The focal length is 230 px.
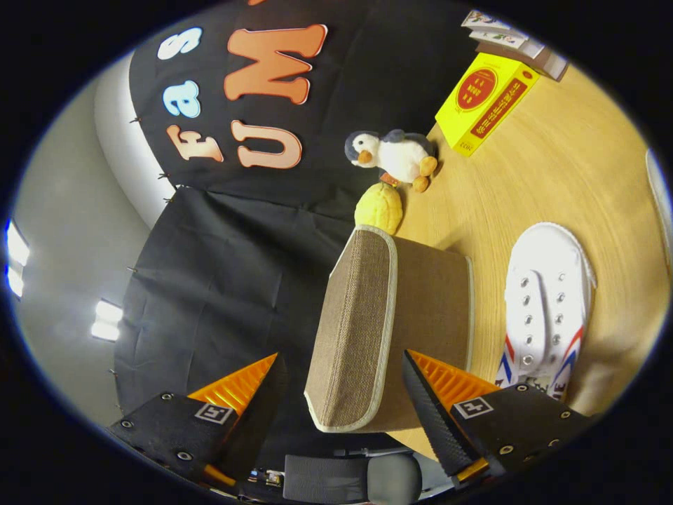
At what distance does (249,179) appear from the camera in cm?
107.8

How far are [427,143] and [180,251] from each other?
1261 mm

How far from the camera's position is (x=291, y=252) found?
114.5 cm

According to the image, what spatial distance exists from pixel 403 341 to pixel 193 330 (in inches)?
41.90

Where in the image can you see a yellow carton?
(486, 100)

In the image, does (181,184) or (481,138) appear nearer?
(481,138)

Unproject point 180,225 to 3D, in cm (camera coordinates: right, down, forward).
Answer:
(-91.9, -19.3, 112.6)

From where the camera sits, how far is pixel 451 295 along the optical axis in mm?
264

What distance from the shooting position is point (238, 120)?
69.5 cm

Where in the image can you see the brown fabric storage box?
[390,330]

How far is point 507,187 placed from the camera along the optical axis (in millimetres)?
238

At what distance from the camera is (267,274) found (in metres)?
1.074

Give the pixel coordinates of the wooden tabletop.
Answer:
(558, 175)

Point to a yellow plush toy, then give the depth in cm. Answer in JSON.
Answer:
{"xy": [379, 208], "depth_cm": 57.9}

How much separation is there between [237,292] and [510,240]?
3.520 feet

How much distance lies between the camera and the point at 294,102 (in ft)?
1.983

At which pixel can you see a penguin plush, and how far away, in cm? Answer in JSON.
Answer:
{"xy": [391, 156], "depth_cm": 47.3}

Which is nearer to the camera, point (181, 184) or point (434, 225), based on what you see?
point (434, 225)

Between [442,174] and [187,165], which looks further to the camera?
[187,165]

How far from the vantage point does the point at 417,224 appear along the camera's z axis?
520mm

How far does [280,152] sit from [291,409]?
4.247 feet

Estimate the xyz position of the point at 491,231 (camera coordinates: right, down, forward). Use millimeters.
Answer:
(209, -35, 261)
